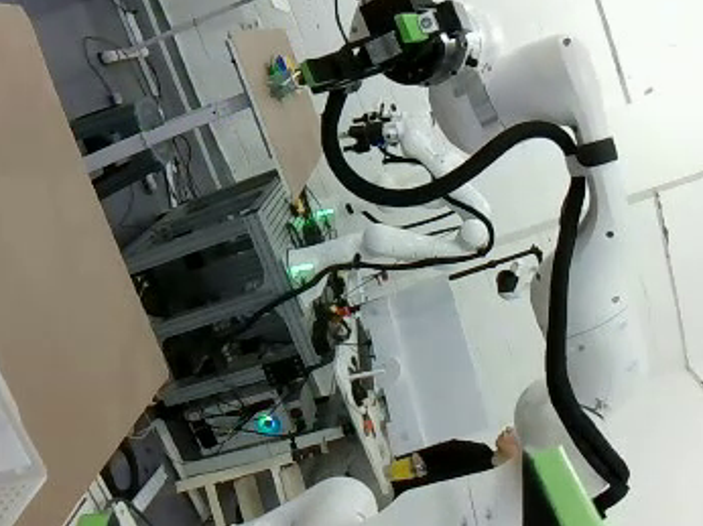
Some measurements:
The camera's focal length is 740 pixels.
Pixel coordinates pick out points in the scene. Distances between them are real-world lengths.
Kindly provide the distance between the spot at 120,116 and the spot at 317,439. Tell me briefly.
approx 1.43 m
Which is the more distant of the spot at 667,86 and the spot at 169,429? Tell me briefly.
The spot at 667,86, by depth.
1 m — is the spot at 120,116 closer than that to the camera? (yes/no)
no
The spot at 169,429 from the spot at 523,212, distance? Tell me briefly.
Around 2.42 m, point to point.
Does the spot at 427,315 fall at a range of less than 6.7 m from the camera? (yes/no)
yes
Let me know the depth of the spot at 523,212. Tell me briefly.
4.14 m from the camera.
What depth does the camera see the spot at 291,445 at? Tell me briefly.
2.78 m, roughly.
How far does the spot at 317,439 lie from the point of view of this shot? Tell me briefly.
Maybe 2.82 m.
